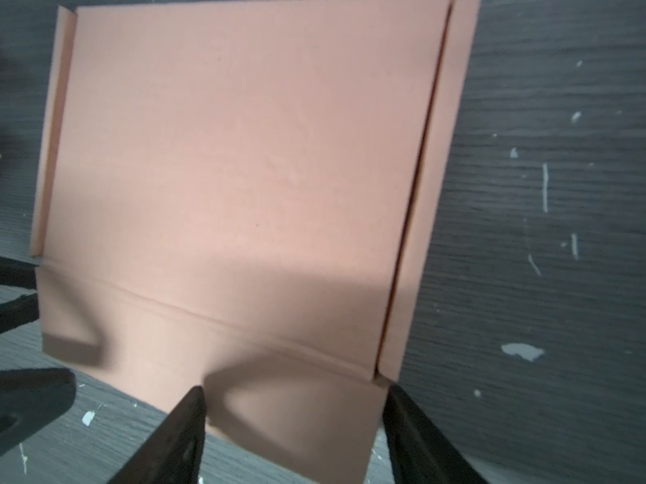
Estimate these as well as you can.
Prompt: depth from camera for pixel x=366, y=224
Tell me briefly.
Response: Pixel x=366, y=224 sits about 7.9 centimetres away.

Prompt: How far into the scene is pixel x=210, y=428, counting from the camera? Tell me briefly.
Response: Roughly 9.3 centimetres from the viewpoint.

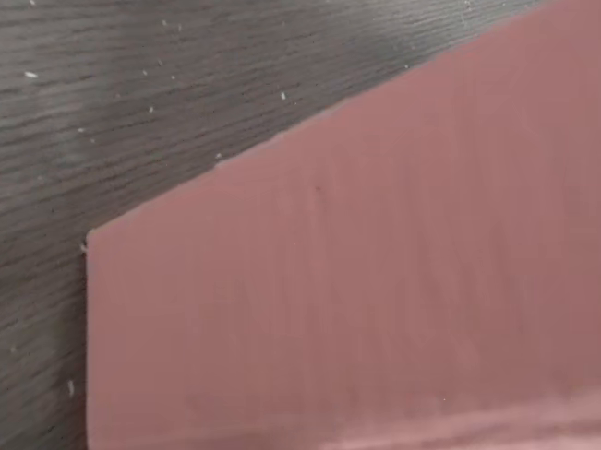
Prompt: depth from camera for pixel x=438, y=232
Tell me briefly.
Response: Pixel x=438, y=232 sits about 7.8 centimetres away.

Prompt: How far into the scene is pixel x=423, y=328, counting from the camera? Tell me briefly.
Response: Roughly 7.7 centimetres from the viewpoint.

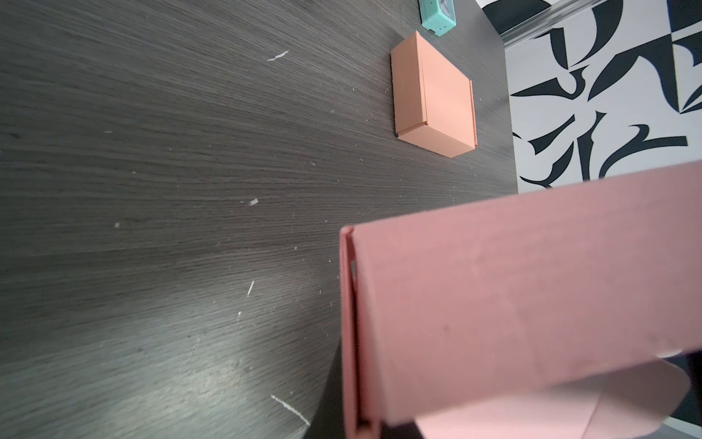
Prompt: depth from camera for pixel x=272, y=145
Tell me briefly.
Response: Pixel x=272, y=145 sits about 19.4 centimetres away.

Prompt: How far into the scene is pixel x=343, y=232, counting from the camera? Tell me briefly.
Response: Roughly 6.6 centimetres from the viewpoint.

